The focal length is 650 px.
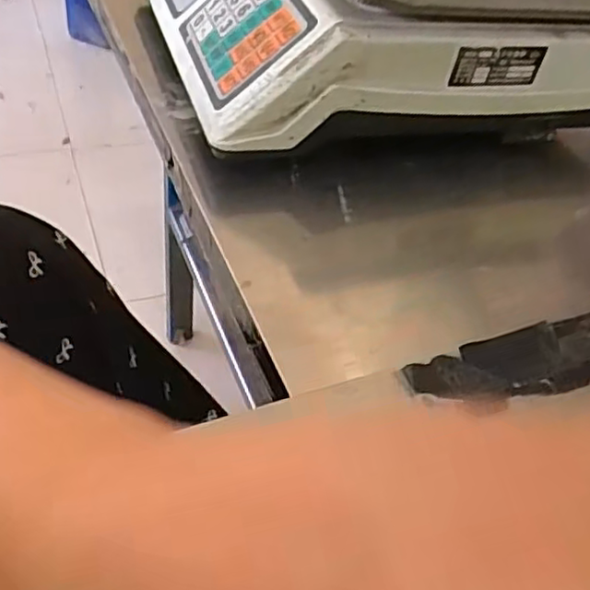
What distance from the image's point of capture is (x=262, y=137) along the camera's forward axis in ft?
1.323

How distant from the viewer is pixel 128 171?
1.611 meters

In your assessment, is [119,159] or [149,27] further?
[119,159]

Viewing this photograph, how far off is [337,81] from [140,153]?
1.329 m

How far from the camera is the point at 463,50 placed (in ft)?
1.347

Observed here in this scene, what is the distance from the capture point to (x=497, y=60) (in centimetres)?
42.5

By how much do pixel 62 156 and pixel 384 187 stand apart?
1.341 m

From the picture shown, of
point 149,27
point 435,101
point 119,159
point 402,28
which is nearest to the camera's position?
point 402,28

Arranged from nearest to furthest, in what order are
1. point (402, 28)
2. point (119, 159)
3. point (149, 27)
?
point (402, 28) → point (149, 27) → point (119, 159)

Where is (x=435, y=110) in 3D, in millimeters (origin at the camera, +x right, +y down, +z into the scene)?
(91, -121, 433)

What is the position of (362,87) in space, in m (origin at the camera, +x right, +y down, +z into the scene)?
(0.041, -0.127, 0.403)

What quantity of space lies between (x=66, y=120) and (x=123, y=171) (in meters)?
0.408

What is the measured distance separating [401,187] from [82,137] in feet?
5.084

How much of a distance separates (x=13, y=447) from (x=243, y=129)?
291 millimetres

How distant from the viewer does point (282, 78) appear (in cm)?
38.9

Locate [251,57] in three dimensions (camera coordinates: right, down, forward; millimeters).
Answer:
(-28, -149, 409)

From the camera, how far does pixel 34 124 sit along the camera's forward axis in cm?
186.9

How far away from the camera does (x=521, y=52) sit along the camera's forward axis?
427 millimetres

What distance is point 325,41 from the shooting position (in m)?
0.379

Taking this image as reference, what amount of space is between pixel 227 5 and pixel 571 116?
0.255 metres

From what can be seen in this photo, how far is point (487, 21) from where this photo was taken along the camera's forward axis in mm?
407

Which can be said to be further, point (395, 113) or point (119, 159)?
point (119, 159)

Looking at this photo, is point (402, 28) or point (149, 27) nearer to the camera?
point (402, 28)
